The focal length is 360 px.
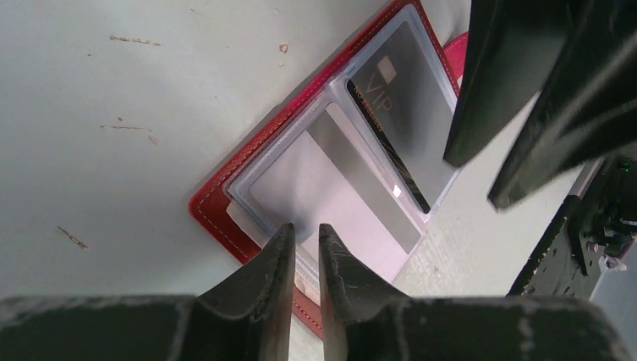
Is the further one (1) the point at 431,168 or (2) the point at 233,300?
(1) the point at 431,168

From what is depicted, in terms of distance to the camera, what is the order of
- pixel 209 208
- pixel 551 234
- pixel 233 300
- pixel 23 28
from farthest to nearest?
pixel 551 234
pixel 209 208
pixel 23 28
pixel 233 300

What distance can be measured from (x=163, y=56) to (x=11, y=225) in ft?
0.230

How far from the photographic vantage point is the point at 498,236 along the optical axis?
0.273 m

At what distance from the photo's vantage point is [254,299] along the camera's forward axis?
0.241 feet

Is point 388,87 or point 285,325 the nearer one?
point 285,325

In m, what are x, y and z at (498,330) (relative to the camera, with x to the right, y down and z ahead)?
(0.016, 0.013, 0.032)

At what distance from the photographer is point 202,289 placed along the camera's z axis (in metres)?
0.139

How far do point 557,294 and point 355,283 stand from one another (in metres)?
0.339

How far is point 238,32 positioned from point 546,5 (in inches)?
4.70

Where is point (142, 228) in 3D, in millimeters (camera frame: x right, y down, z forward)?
(-61, 17, 124)

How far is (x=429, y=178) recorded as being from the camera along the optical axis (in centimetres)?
20.0

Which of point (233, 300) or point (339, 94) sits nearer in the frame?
point (233, 300)

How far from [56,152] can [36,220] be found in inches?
0.84

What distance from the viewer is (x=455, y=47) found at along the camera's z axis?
21.0cm

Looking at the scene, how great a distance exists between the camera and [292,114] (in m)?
0.153

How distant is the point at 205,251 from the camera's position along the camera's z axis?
5.45 inches

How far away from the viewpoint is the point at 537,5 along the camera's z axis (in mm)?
141

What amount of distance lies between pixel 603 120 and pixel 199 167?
0.487 ft

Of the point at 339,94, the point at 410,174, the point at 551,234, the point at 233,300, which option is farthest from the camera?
the point at 551,234

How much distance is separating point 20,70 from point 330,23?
0.117m

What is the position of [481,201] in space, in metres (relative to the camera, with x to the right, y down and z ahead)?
(0.113, 0.015, 0.255)

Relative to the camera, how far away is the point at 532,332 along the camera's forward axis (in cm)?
3.2
